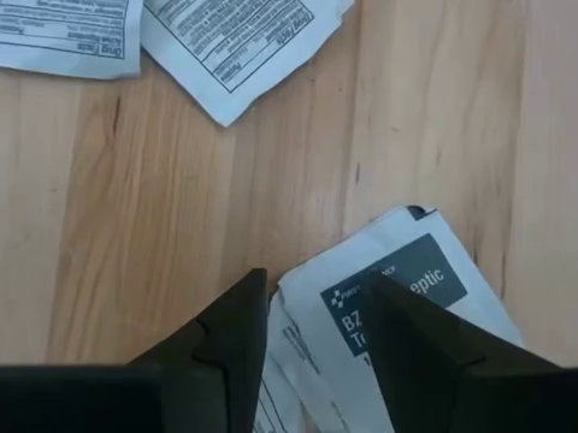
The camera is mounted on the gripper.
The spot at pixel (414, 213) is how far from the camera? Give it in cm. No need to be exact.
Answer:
12 cm
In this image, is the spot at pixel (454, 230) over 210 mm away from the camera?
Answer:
nope
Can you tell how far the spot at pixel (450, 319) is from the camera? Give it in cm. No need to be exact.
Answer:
8 cm
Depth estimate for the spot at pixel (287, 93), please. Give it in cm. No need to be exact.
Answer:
11 cm
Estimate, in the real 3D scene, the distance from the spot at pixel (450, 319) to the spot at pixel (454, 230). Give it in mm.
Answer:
50 mm
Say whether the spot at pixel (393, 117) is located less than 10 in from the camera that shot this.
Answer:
yep
